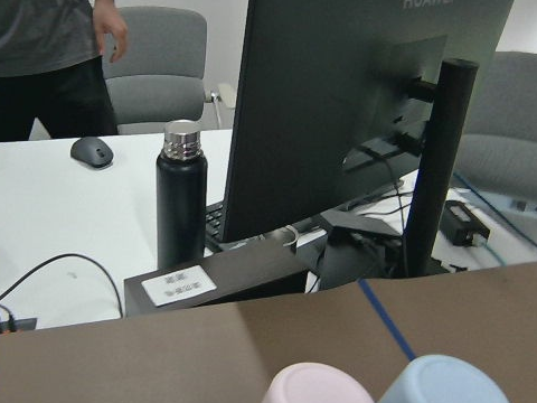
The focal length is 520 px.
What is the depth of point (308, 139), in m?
0.59
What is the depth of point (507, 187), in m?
1.54
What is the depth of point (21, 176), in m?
1.00
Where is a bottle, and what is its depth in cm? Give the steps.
Position in the image: (181, 176)
Edge pixels: (157, 194), (205, 194)
Span in pixels = 205 − 157 = 48 px
Actual span ≈ 6.5 cm
Distance from the camera = focal length × actual span / span in pixels = 520 × 6.5 / 48 = 70.4 cm
